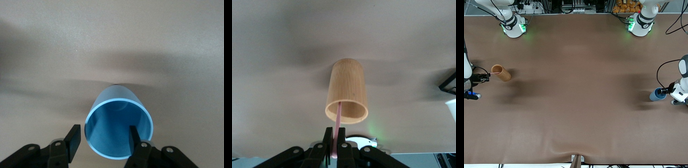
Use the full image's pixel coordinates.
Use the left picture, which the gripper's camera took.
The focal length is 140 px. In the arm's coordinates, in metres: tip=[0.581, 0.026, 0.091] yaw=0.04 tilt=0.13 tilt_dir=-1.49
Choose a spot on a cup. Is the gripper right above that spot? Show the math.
Cup: pixel (117, 105)
Going straight down, the gripper lands at: (107, 109)
Offset right in the image ≈ 0.019 m
Offset up in the image ≈ 0.003 m
Image right, in the arm's axes = (cos(yaw), sin(yaw)) = (cos(0.04), sin(0.04)) = (0.999, 0.040)
Image up, in the arm's axes = (-sin(yaw), cos(yaw)) = (-0.040, 0.999)
Move = offset right × image right + offset up × image up = 0.019 × (0.999, 0.040) + 0.003 × (-0.040, 0.999) = (0.019, 0.004) m
Goal = tip + move = (0.581, 0.026) + (0.019, 0.004) = (0.600, 0.030) m
Length of the move = √(0.019² + 0.004²) = 0.019 m
Lined up (within 0.02 m)? 0.019 < 0.02, so yes
